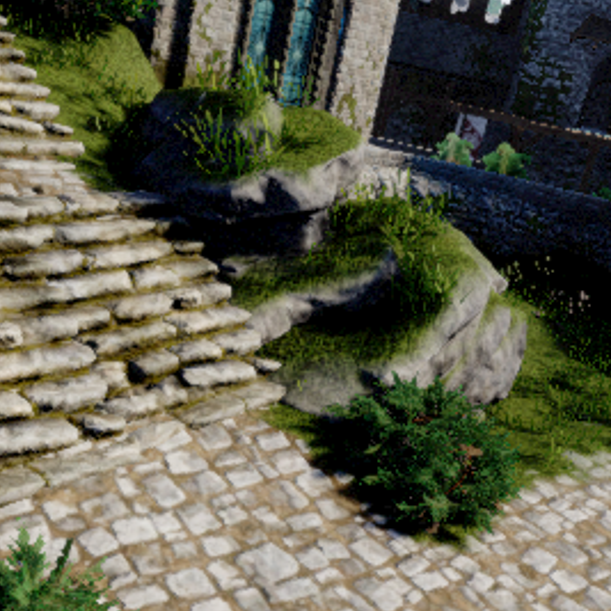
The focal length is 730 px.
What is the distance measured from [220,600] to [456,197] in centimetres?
1599

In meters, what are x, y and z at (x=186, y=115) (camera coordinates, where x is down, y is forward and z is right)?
(-2.75, 10.57, -1.71)

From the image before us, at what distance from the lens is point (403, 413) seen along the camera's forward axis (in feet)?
27.4

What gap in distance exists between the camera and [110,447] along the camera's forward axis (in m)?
6.85

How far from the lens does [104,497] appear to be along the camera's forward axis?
6.36 metres

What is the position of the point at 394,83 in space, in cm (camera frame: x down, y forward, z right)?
(-1157, 3781, 467)

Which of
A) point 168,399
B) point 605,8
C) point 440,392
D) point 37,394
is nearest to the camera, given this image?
point 37,394

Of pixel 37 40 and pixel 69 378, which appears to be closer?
pixel 69 378

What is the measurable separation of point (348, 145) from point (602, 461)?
574cm

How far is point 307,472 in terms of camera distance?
761 cm

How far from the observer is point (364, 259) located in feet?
32.1

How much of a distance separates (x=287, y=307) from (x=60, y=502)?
400cm

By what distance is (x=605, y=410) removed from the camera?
12246 millimetres

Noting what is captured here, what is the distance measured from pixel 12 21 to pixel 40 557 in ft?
31.0

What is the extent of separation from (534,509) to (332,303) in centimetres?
346

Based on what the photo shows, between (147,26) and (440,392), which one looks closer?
(440,392)

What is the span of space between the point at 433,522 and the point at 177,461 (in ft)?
8.65

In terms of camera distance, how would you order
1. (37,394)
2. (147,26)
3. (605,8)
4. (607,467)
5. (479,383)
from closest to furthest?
(37,394) → (607,467) → (479,383) → (147,26) → (605,8)

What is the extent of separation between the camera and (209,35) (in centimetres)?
1354

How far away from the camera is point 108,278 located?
8.15 meters

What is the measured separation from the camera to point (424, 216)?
11.2 metres

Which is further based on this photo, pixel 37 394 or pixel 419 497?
pixel 419 497

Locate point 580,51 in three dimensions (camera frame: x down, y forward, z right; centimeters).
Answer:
(-1338, 3801, 1446)
